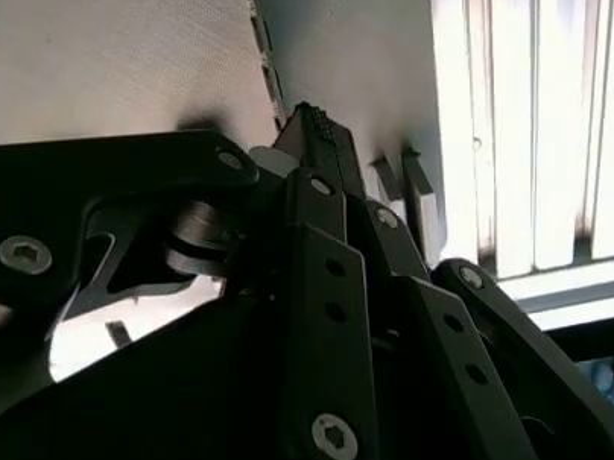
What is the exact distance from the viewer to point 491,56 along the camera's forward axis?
0.201 metres

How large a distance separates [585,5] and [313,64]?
0.294ft

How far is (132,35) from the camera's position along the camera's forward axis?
178 millimetres

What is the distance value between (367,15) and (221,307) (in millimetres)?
126

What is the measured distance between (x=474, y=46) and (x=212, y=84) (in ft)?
0.287

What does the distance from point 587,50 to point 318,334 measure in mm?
169

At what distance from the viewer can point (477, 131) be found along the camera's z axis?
0.217 meters

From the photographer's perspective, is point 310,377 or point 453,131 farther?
point 453,131

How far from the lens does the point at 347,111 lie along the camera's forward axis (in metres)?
0.201

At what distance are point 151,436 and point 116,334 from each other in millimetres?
209

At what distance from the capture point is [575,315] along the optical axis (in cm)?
27.5

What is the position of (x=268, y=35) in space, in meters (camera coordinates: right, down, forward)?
(-0.012, -0.060, 0.183)

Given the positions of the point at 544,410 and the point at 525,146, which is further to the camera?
the point at 525,146

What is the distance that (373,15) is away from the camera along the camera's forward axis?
0.599 feet

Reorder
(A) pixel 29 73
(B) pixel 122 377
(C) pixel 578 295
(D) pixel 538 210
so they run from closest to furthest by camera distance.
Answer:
(B) pixel 122 377 < (A) pixel 29 73 < (D) pixel 538 210 < (C) pixel 578 295

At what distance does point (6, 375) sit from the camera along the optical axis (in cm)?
7.3

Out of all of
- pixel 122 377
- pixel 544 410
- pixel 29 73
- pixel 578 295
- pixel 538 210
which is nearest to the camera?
pixel 122 377

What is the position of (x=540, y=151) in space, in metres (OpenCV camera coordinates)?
(0.085, -0.029, 0.224)

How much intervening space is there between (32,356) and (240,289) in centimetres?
4.1

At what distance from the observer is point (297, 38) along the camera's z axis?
0.185 m

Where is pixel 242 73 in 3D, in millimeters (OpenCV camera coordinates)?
(-21, -50, 189)

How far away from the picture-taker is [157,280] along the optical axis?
109mm

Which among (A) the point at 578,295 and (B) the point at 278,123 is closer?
(B) the point at 278,123
